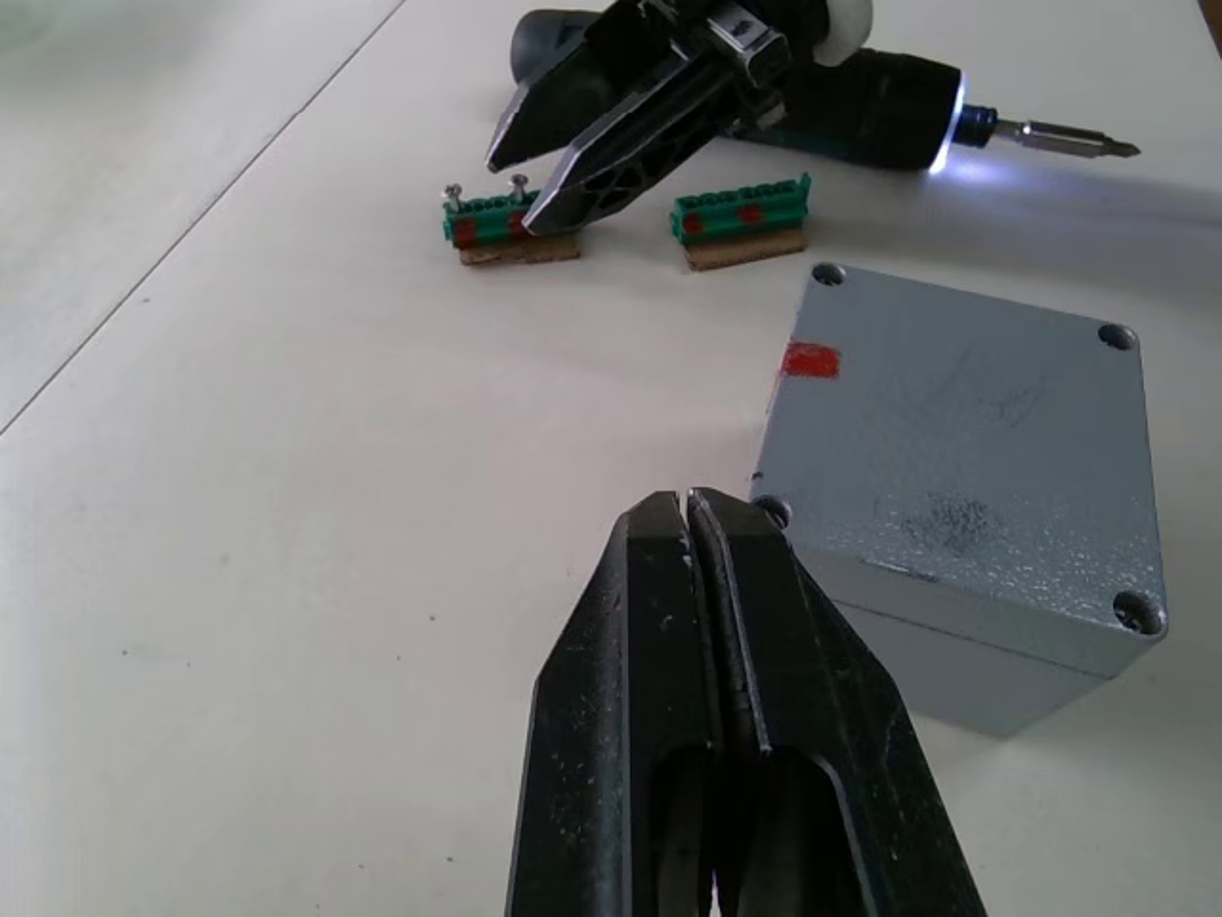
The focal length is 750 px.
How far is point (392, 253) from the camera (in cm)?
26.5
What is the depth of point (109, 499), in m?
0.208
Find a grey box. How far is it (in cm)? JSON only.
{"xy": [957, 449], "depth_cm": 14.1}
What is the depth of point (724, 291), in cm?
25.0
